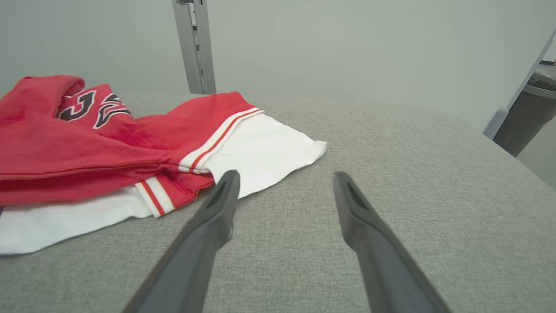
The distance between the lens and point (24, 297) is 0.137 meters.
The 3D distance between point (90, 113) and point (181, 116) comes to 0.087 meters.
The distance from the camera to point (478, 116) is 0.781 meters.
